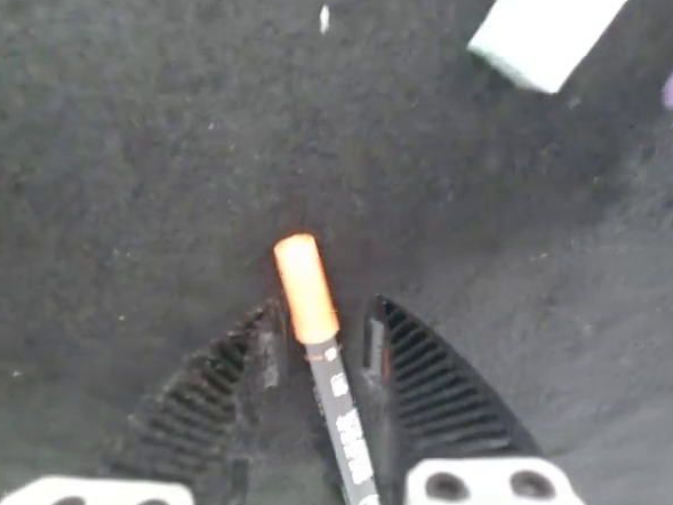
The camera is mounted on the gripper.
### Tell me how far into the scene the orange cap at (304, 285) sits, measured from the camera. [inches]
4.9

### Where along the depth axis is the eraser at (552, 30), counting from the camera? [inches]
3.9

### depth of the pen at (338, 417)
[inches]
5.3

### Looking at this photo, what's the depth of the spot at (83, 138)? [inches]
4.4

